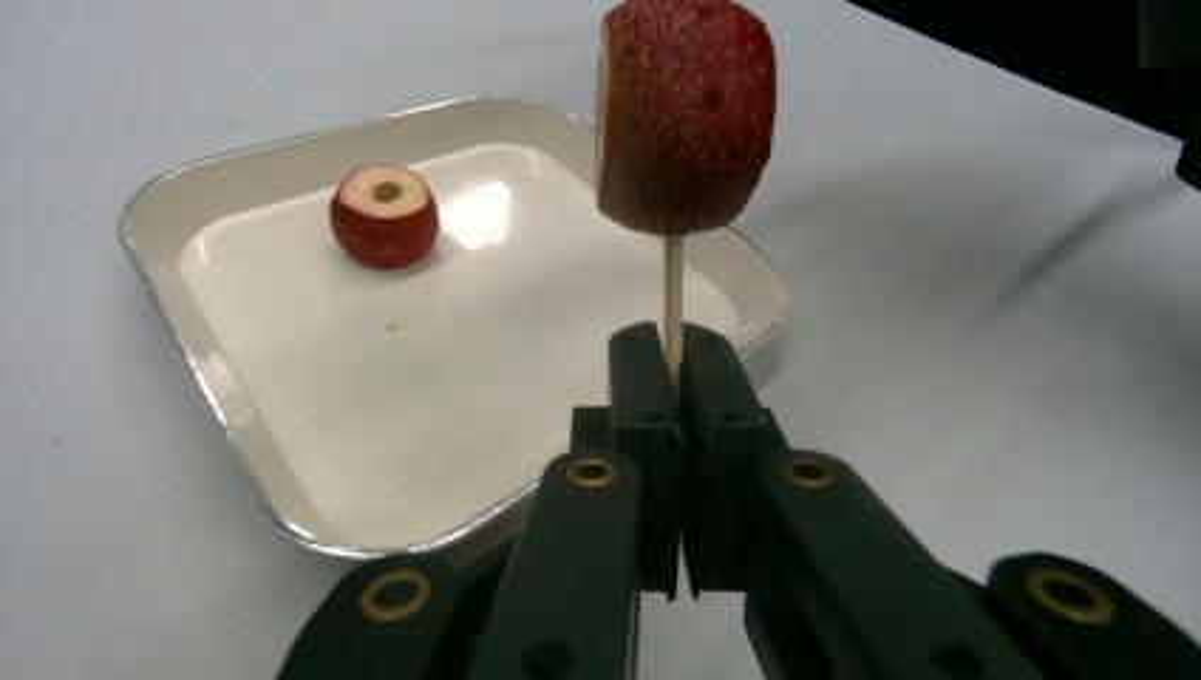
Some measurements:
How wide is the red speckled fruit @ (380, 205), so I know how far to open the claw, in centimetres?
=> Just about 3.0 centimetres.
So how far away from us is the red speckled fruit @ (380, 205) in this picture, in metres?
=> 0.178 metres or so.
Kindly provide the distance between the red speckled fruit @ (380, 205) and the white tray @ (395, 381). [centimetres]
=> They're about 5.3 centimetres apart.
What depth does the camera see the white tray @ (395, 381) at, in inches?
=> I'd estimate 6.3 inches.
